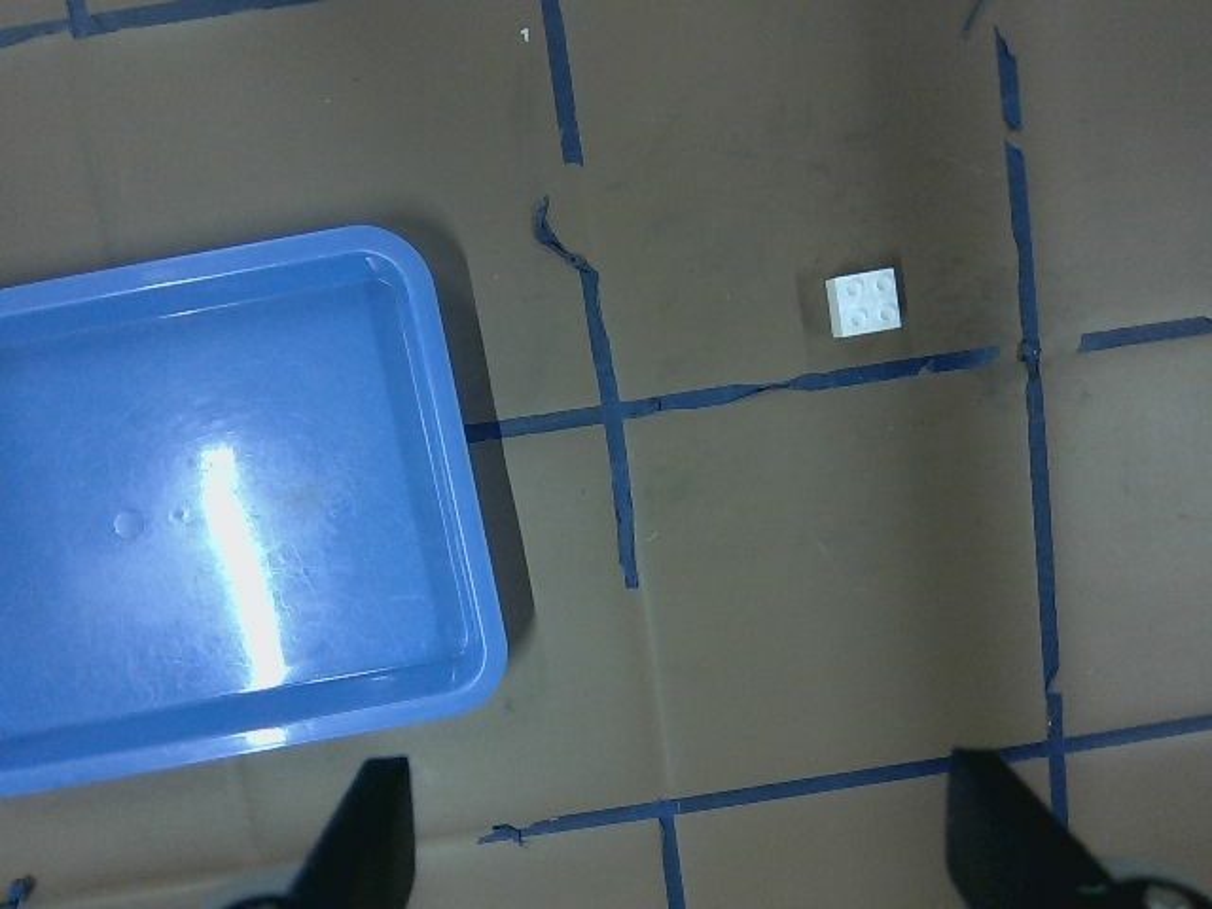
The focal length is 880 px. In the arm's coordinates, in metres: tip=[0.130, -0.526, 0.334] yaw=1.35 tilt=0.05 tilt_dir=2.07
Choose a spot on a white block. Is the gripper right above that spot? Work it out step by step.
White block: at (864, 303)
Where the gripper would land: (612, 509)
Gap right in the image: about 0.134 m
Gap up in the image: about 0.109 m
Image right, in the arm's axes = (cos(yaw), sin(yaw)) = (cos(1.35), sin(1.35)) = (0.219, 0.976)
Image up, in the arm's axes = (-sin(yaw), cos(yaw)) = (-0.976, 0.219)
Move = gap right * image right + gap up * image up = 0.134 * (0.219, 0.976) + 0.109 * (-0.976, 0.219) = (-0.077, 0.155) m
Target = tip + move = (0.130, -0.526) + (-0.077, 0.155) = (0.053, -0.371) m
Length of the move = sqrt((-0.077)^2 + 0.155^2) = 0.173 m
Lined up (within 0.02 m)? 0.173 >= 0.02, so no
